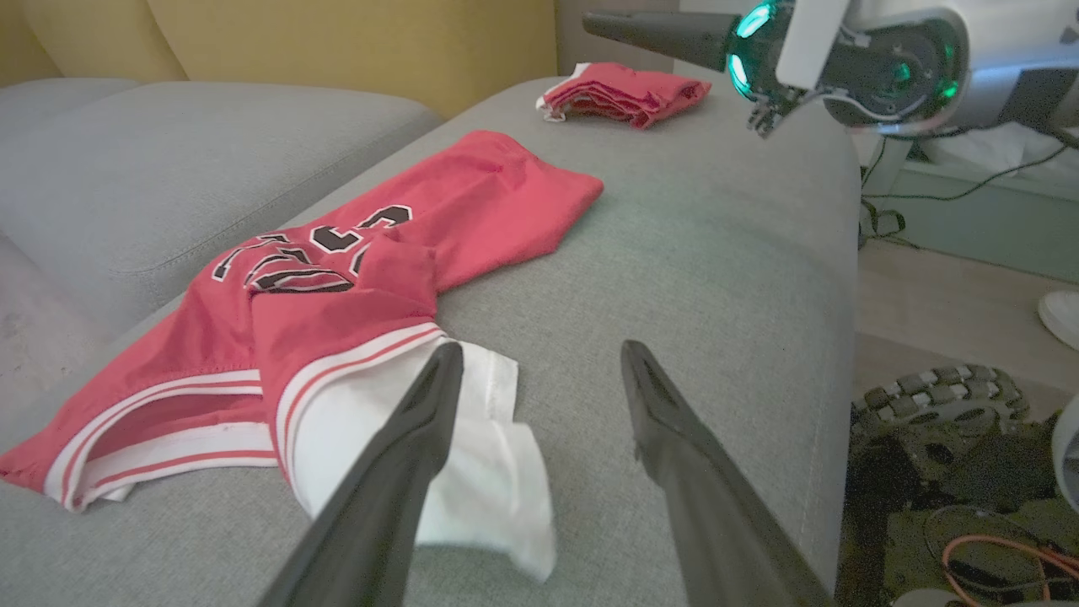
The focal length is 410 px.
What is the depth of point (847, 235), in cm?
31.1
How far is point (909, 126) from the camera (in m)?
0.205
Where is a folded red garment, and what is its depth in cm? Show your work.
Position in the image: (624, 88)
Edge pixels: (548, 89), (698, 102)
Apparent size = sqrt((698 - 548)**2 + (102 - 89)**2) = 151 px
Actual size ~ 17.1 cm
Distance = focal length * actual size / apparent size = 410 * 17.1 / 151 = 46.4 cm
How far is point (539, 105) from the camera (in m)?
0.493
